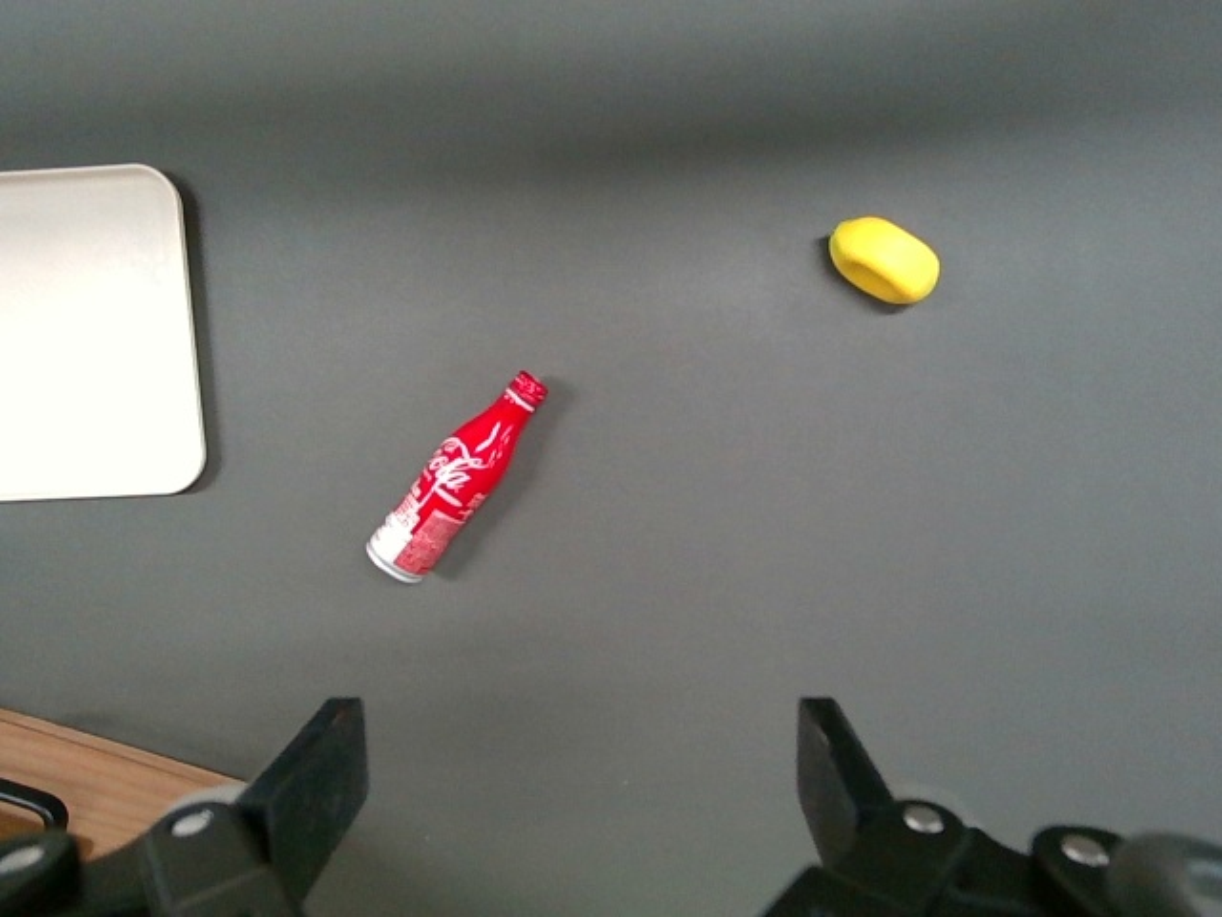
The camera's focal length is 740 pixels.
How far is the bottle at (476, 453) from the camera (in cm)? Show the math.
True size ~ 18.5 cm
Opposite edges: (386, 570), (535, 379)
Size in the image = sqrt((535 - 386)**2 + (570 - 379)**2) = 242 px
Distance = focal length * true size / size in the image = 740 * 18.5 / 242 = 56.6 cm
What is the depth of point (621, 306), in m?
0.591
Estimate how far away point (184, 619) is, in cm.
61.8
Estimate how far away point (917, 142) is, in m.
0.575
